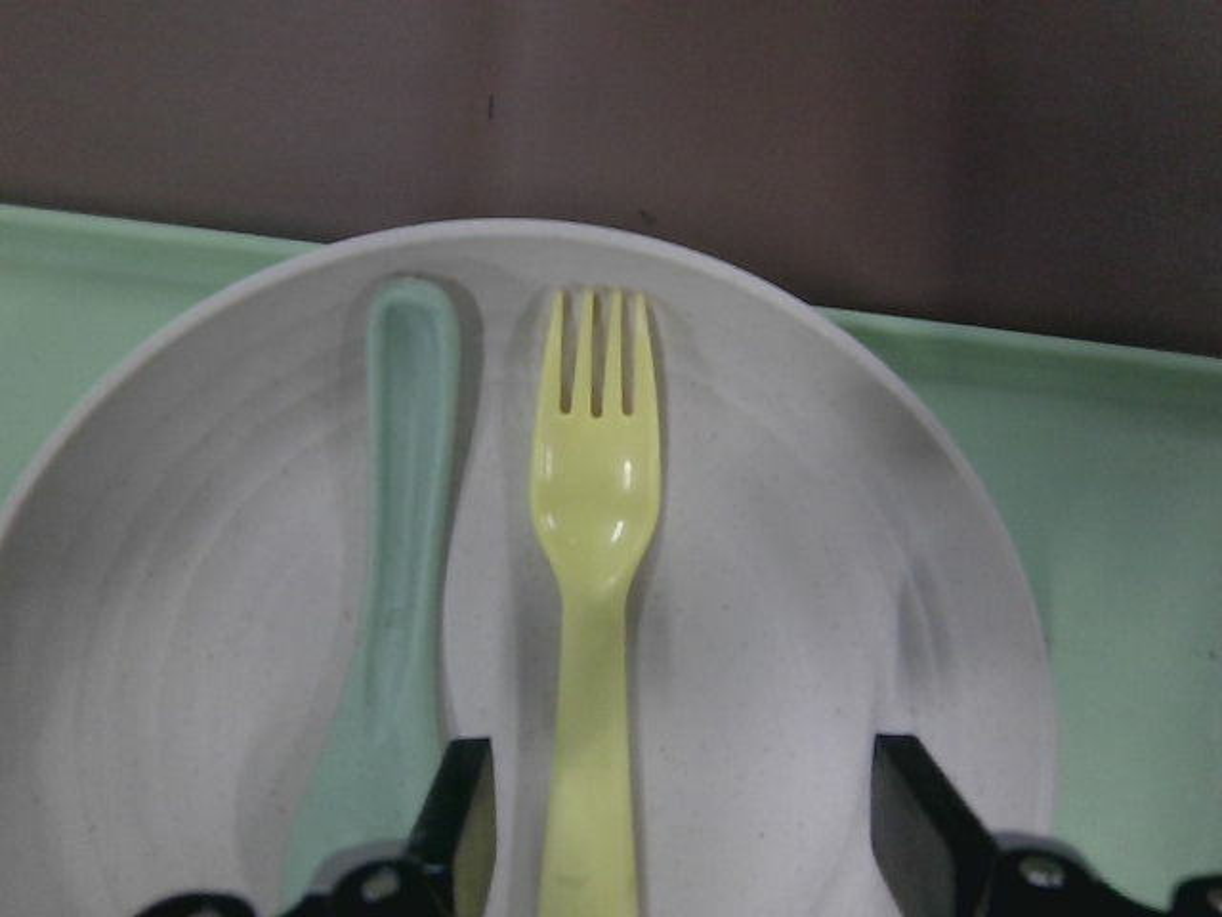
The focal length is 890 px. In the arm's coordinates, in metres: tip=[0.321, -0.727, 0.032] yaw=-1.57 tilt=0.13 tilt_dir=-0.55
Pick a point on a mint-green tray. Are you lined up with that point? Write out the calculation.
Mint-green tray: at (1093, 440)
Spot straight below the gripper: (667, 743)
Offset right in the image ≈ 0.092 m
Offset up in the image ≈ 0.061 m
Image right, in the arm's axes = (cos(yaw), sin(yaw)) = (cos(-1.57), sin(-1.57)) = (0.001, -1.000)
Image up, in the arm's axes = (-sin(yaw), cos(yaw)) = (1.000, 0.001)
Move = offset right · image right + offset up · image up = 0.092 · (0.001, -1.000) + 0.061 · (1.000, 0.001) = (0.061, -0.092) m
Target = tip + move = (0.321, -0.727) + (0.061, -0.092) = (0.382, -0.819) m
Distance to move = √(0.061² + (-0.092)²) = 0.110 m
Lined up (within 0.02 m)? 0.110 ≥ 0.02, so no
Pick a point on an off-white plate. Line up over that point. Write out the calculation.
Off-white plate: at (833, 591)
Spot straight below the gripper: (667, 743)
Offset right in the image ≈ 0.034 m
Offset up in the image ≈ 0.031 m
Image right, in the arm's axes = (cos(yaw), sin(yaw)) = (cos(-1.57), sin(-1.57)) = (0.001, -1.000)
Image up, in the arm's axes = (-sin(yaw), cos(yaw)) = (1.000, 0.001)
Move = offset right · image right + offset up · image up = 0.034 · (0.001, -1.000) + 0.031 · (1.000, 0.001) = (0.031, -0.034) m
Target = tip + move = (0.321, -0.727) + (0.031, -0.034) = (0.352, -0.761) m
Distance to move = √(0.031² + (-0.034)²) = 0.046 m
Already lined up (within 0.02 m)? 0.046 ≥ 0.02, so no
